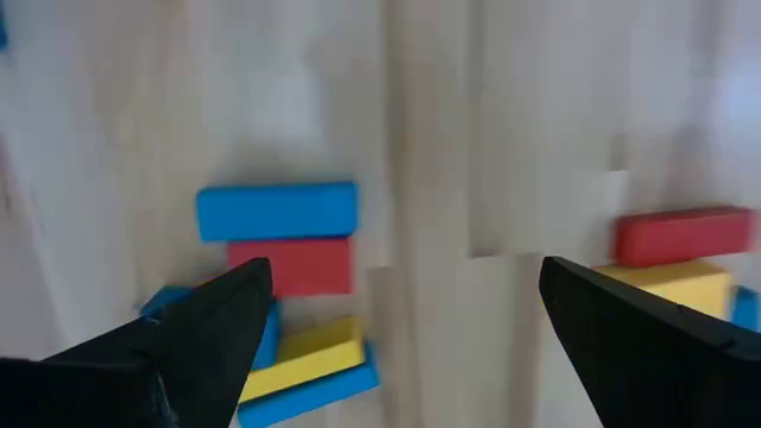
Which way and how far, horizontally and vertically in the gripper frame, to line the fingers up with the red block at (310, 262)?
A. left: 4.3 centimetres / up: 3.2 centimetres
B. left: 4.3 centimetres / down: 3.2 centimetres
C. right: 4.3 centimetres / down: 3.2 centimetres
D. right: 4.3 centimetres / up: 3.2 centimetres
B. left: 4.3 centimetres / down: 3.2 centimetres

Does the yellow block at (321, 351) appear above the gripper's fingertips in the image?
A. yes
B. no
B. no

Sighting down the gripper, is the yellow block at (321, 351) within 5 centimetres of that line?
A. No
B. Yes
A. No

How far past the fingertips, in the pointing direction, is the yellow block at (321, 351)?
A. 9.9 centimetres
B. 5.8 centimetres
B. 5.8 centimetres

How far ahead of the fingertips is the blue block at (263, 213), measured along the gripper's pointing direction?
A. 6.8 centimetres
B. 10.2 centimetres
A. 6.8 centimetres

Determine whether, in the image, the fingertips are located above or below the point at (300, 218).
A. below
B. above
A. below

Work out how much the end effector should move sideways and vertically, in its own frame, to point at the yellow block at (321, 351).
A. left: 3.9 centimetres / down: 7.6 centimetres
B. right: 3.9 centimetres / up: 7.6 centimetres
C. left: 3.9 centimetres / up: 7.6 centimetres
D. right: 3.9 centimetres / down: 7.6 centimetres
A. left: 3.9 centimetres / down: 7.6 centimetres

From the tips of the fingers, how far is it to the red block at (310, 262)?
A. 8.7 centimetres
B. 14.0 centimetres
A. 8.7 centimetres

